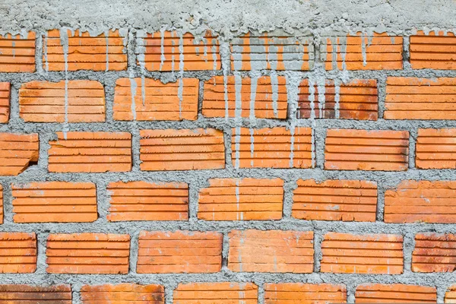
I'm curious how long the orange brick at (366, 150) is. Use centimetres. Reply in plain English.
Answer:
I'd say 16 cm.
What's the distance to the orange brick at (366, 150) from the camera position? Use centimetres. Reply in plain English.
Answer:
109 cm.
